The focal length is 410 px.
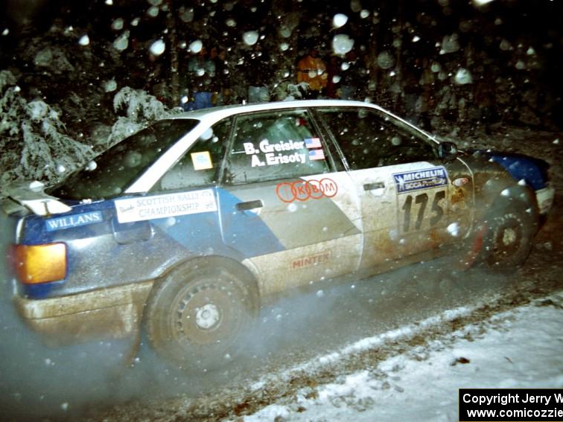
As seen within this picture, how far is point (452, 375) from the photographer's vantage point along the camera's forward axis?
2.55 metres

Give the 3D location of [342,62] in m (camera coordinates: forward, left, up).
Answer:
(14.58, -2.16, 5.29)

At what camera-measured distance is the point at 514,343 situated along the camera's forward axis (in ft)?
9.30

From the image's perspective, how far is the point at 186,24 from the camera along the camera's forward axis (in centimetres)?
1187

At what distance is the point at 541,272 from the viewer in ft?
13.6

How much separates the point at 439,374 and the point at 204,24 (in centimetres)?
1185

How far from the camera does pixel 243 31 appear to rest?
13.1 m

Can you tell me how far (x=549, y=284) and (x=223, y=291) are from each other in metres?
3.04

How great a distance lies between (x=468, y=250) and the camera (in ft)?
13.3

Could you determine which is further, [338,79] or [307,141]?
[338,79]

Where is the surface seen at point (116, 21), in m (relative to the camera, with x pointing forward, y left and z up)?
(11.74, 4.73, 5.42)

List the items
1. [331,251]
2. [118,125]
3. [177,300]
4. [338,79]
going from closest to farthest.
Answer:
[177,300] → [331,251] → [118,125] → [338,79]

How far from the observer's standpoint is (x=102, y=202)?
2.56m

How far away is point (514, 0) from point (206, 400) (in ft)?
50.2

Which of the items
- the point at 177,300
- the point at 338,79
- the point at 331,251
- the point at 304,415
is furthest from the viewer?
the point at 338,79

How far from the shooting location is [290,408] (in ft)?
7.77

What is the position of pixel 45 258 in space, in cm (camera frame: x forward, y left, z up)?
(239, 137, -28)

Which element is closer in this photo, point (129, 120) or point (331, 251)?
point (331, 251)

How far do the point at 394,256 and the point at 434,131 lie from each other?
34.7 ft

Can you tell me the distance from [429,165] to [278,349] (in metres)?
2.05

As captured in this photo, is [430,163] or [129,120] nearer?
[430,163]

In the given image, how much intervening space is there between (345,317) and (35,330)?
2317mm

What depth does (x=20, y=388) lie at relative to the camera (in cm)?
281
